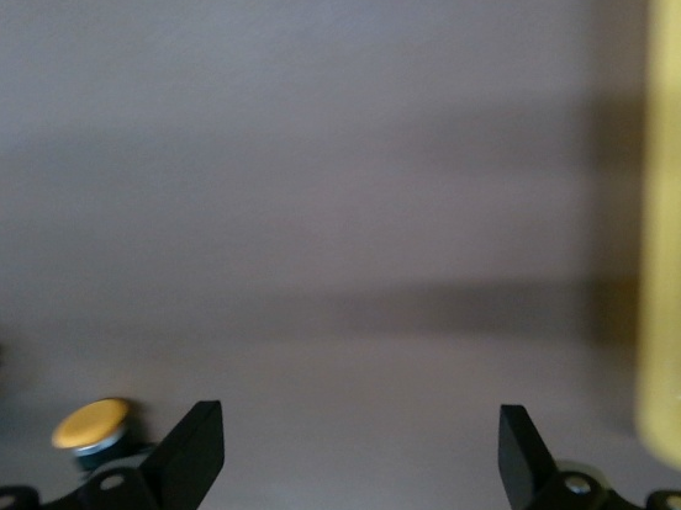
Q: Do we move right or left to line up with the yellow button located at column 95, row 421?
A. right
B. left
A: B
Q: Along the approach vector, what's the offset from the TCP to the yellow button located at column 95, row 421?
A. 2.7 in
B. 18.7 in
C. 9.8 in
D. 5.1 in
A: D
